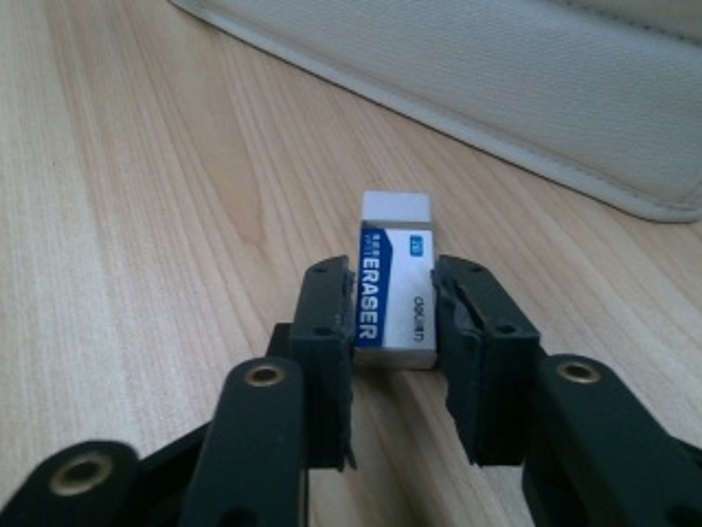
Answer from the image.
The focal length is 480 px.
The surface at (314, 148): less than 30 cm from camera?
Yes.
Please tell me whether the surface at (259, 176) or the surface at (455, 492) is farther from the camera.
The surface at (259, 176).
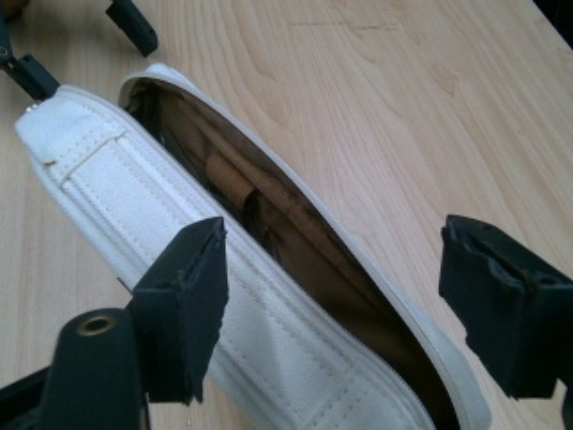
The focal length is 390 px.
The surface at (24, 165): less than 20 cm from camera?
No.
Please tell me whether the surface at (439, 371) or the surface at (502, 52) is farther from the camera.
The surface at (502, 52).
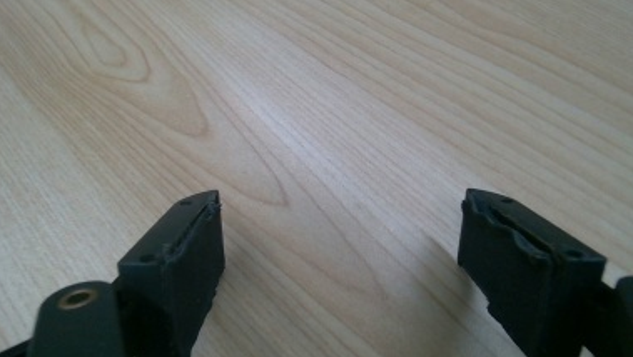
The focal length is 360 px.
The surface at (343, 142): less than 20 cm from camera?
Yes.
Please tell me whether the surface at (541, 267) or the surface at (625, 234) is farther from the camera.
The surface at (625, 234).
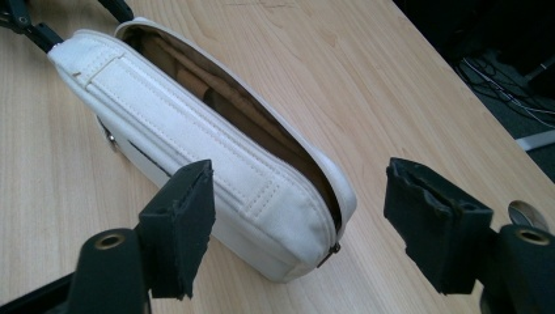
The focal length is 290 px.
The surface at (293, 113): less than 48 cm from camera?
Yes.
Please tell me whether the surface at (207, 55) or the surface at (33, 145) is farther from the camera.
The surface at (33, 145).
